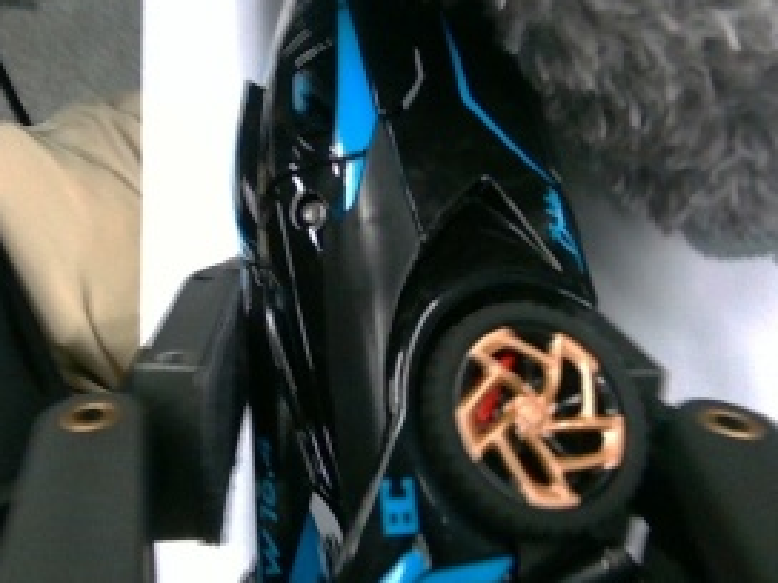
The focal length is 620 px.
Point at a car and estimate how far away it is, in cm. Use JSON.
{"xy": [450, 384], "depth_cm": 6.8}
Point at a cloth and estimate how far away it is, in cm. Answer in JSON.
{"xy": [52, 170], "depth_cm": 26.7}
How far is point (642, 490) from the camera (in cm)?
6.6
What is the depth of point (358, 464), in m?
0.075
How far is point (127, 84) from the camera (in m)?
1.050
